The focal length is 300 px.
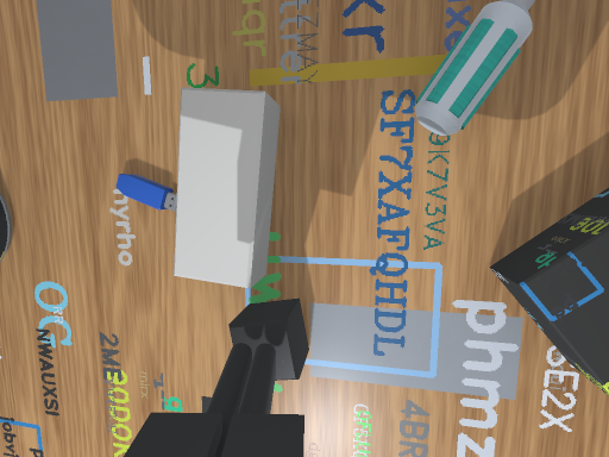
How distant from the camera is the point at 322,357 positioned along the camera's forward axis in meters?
0.153

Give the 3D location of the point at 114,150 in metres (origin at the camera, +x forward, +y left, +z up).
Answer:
(0.160, 0.100, 0.041)

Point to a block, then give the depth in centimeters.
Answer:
(225,185), 12.5 centimeters

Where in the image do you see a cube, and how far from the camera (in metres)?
(276, 331), 0.126 metres

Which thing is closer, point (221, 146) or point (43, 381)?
point (221, 146)

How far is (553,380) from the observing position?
0.439 feet

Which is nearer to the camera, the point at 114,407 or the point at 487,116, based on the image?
the point at 487,116

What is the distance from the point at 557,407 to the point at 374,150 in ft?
0.460

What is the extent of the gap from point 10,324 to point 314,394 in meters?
0.193

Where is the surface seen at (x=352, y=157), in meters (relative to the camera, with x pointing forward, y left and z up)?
(0.138, -0.022, 0.032)

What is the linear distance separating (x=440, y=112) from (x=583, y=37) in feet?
0.214

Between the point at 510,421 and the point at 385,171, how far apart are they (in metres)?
0.128

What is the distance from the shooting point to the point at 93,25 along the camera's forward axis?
0.505ft

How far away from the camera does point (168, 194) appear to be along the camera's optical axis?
15.2cm

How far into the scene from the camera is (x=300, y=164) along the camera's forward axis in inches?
5.63

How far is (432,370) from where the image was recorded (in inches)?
5.64

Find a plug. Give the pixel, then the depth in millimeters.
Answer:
[146,192], 151 millimeters

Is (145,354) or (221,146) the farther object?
(145,354)

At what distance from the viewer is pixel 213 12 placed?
0.142 m

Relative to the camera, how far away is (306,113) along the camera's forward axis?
0.458ft
